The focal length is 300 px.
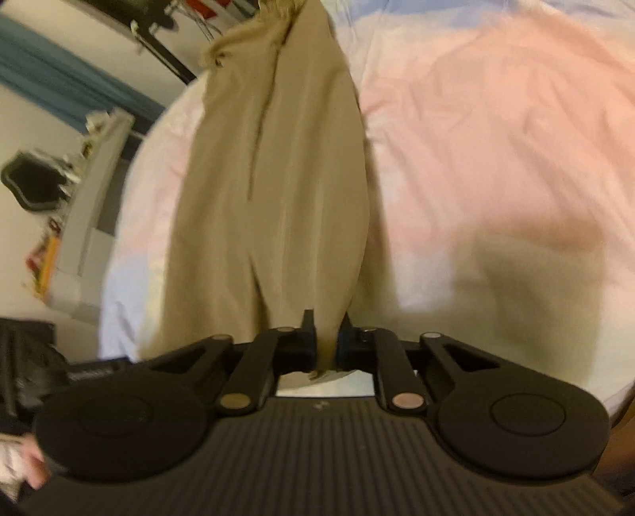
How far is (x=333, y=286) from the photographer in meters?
0.14

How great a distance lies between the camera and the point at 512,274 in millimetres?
128

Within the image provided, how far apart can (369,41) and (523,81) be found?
6.56 inches

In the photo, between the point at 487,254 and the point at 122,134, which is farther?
the point at 122,134

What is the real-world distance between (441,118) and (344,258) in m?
0.12

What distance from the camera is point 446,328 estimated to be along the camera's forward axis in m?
0.14

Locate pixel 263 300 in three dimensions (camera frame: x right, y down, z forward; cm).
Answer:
(-3.9, 3.3, 18.7)

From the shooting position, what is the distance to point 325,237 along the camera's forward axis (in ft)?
0.52

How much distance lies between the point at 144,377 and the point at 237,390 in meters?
0.02

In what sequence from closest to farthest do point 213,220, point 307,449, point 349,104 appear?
point 307,449 → point 349,104 → point 213,220

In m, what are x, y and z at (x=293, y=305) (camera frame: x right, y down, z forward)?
(-0.016, 0.031, 0.161)

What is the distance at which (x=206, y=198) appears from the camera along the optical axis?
0.27 meters

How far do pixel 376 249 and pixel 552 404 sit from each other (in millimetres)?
137

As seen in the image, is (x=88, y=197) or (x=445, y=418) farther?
(x=88, y=197)

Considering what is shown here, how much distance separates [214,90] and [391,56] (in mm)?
268

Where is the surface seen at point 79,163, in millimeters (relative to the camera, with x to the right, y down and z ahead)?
(-1454, -511, 1261)

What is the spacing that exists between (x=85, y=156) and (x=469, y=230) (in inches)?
76.47

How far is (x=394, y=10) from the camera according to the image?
24.3 centimetres

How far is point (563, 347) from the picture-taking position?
10.1 centimetres

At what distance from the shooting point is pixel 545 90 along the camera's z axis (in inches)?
5.25

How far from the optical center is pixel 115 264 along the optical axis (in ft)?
1.55

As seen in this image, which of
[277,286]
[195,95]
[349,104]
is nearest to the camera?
[277,286]

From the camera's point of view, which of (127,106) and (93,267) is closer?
(93,267)
